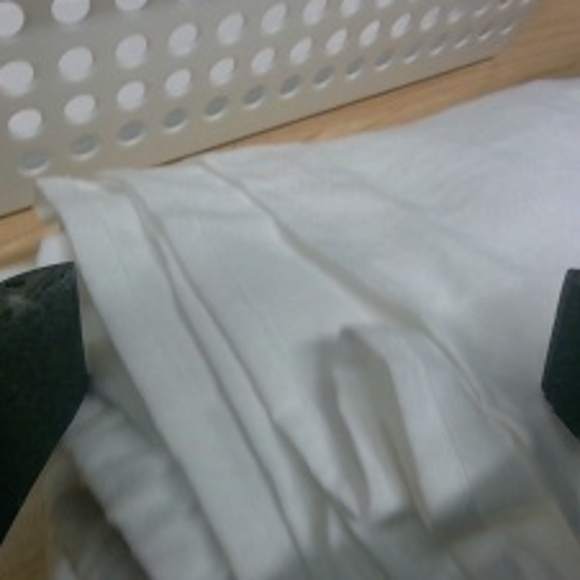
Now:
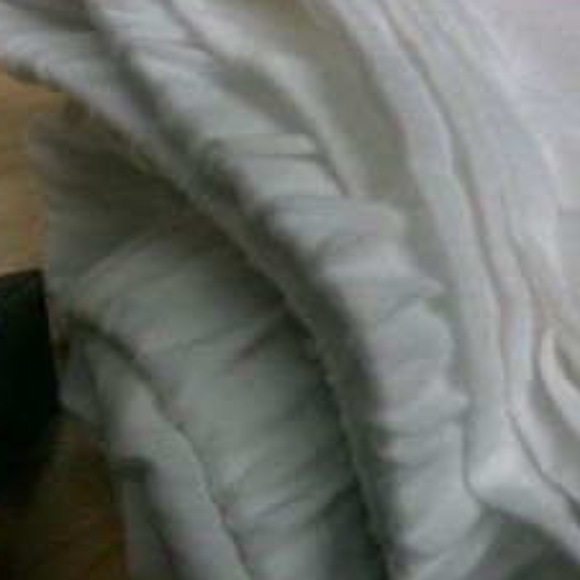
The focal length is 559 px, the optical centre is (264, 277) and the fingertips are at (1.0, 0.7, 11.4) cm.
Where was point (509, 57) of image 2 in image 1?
[384, 184]
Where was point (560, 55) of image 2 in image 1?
[427, 182]
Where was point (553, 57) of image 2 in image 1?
[420, 183]
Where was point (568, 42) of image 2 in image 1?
[432, 173]
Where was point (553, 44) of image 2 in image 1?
[420, 175]
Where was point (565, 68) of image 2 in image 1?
[430, 190]
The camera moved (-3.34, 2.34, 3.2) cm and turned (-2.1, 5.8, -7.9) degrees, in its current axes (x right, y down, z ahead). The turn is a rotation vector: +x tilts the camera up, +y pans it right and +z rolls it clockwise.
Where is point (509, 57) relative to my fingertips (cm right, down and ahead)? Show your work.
Match in image 1: (384, 184)
Lens distortion: small
With the camera's turn undone = (384, 184) rotated by (2.1, -5.8, 7.9) degrees = (339, 178)
Parallax in x = 339 - 509 = -170 px
Pixels from centre = 339 - 264 = 75 px
Depth = (focal length * move right - pixels from centre * move ahead) / parallax = (559 * (-3.34) - 75 * 3.2) / (-170) = (-1867.06 - 240) / (-170) = -2107.06 / (-170) = 12.4 cm
Right of the camera = (x - centre x) * depth / focal length = (509 - 264) * 12.4 / 559 = 5.4 cm
Down from the camera = (y - centre y) * depth / focal length = (57 - 277) * 12.4 / 559 = -4.9 cm
Offset = (right, down, depth) - fingertips = (5.4, -4.9, 12.4) - (1.0, 0.7, 11.4) = (4.4, -5.6, 1.0) cm
If I closed now, would that point be between the fingertips? no
